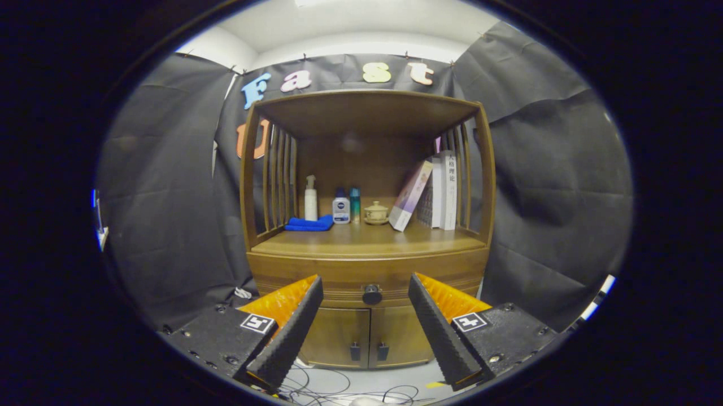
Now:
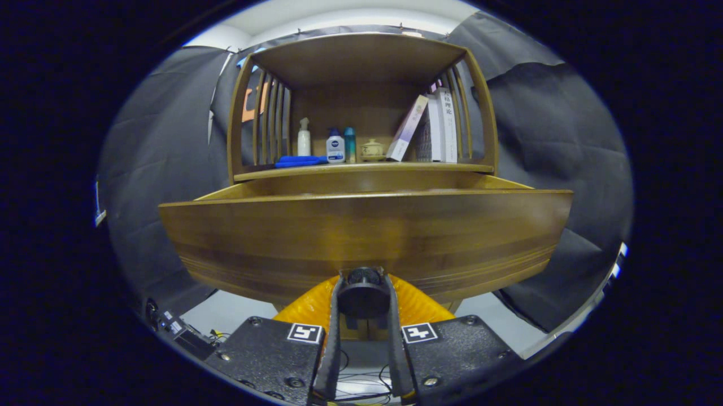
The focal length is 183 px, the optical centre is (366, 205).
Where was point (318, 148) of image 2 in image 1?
[324, 206]
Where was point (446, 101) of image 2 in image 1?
[450, 166]
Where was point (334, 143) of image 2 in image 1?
[340, 205]
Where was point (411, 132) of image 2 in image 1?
[415, 202]
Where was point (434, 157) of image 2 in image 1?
[434, 224]
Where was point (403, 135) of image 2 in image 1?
[407, 205]
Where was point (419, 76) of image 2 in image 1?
[425, 130]
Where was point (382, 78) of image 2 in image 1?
[388, 134]
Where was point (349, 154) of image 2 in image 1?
[353, 215]
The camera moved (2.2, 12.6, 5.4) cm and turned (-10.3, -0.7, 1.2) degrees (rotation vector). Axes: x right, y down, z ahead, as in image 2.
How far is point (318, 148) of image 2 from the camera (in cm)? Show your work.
In image 1: (324, 206)
Lens distortion: too large to triangulate
Depth ≈ 63.1 cm
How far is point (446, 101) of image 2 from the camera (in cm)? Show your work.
In image 1: (450, 166)
Lens distortion: too large to triangulate
Depth ≈ 40.6 cm
